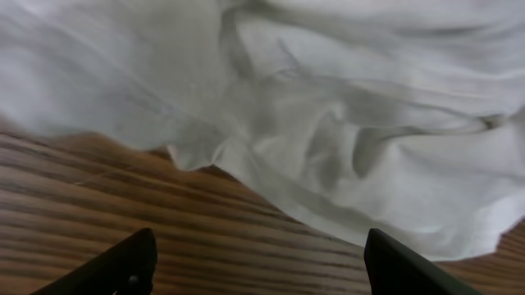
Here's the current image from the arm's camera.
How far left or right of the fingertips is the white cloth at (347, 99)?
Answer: 3.8 centimeters right
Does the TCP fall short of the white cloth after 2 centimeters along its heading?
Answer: Yes
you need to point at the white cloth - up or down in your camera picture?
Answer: Up
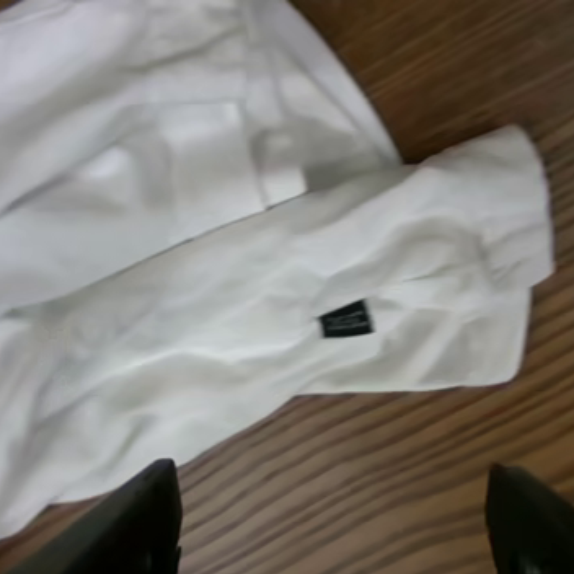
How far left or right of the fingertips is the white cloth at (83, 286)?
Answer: 8.5 centimeters left
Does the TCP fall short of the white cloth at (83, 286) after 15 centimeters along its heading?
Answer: No
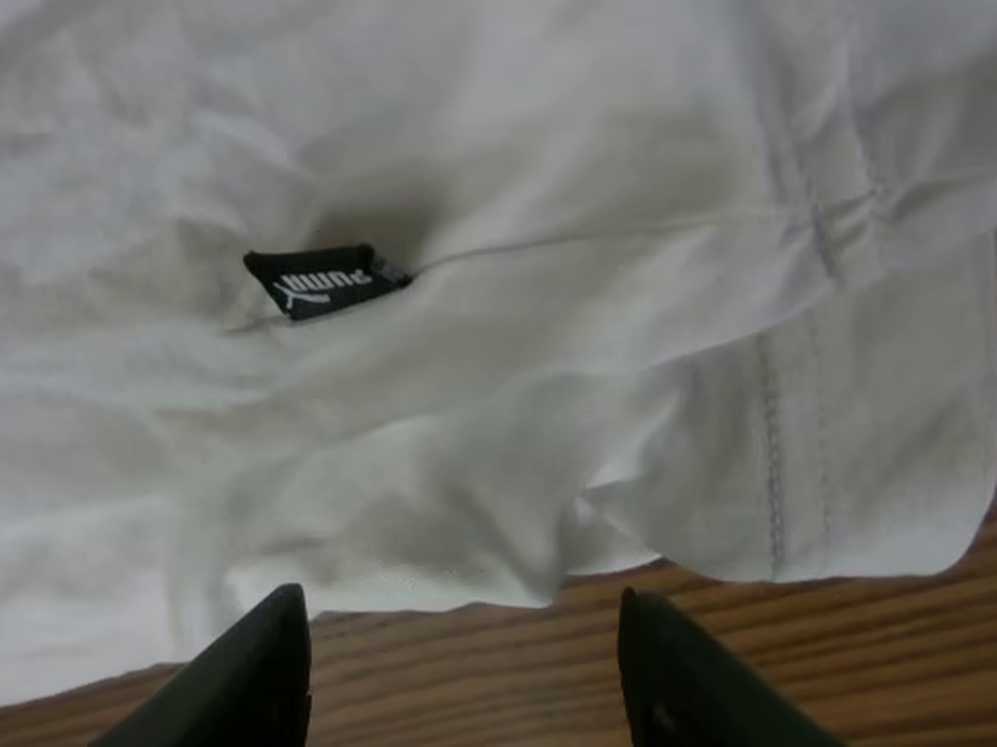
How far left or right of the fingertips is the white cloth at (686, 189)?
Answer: 2.8 centimeters right
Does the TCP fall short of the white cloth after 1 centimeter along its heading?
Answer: Yes
